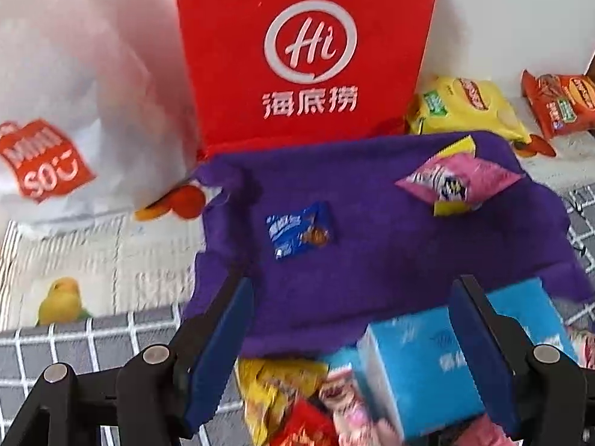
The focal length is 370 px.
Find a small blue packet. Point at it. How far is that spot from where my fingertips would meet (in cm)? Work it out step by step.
Where the fingertips would meet: at (348, 282), depth ≈ 13.1 cm
Small blue packet: at (295, 234), depth ≈ 33.6 cm
Forward = object depth - fingertip depth = 33.6 - 13.1 = 20.5 cm
Right of the fingertips ≈ -4.9 cm
Down from the fingertips ≈ 1.0 cm
Straight-line distance = sqrt(forward^2 + right^2 + down^2) = sqrt(20.5^2 + (-4.9)^2 + 1.0^2) = 21.1 cm
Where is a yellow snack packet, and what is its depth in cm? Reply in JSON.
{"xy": [452, 103], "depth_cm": 46.3}
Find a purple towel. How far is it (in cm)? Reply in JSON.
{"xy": [392, 258], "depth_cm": 34.6}
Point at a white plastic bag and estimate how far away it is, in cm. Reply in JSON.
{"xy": [51, 119], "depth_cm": 22.2}
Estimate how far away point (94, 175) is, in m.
0.28
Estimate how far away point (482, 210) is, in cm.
39.1
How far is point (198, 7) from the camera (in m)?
0.26
